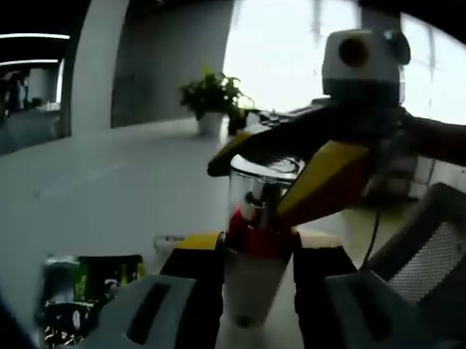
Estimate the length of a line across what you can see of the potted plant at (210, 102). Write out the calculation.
Actual size ~ 26.9 cm
Edges: (194, 114), (237, 85)
Apparent size = sqrt((237 - 194)**2 + (114 - 85)**2) = 52 px
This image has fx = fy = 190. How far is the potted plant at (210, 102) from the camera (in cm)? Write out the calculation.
Depth = focal length * actual size / apparent size = 190 * 26.9 / 52 = 98.3 cm
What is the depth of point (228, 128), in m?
1.067
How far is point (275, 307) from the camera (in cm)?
14.9
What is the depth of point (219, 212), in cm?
32.6
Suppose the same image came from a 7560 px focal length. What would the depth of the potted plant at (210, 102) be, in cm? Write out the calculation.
Depth = focal length * actual size / apparent size = 7560 * 26.9 / 52 = 3910.8 cm
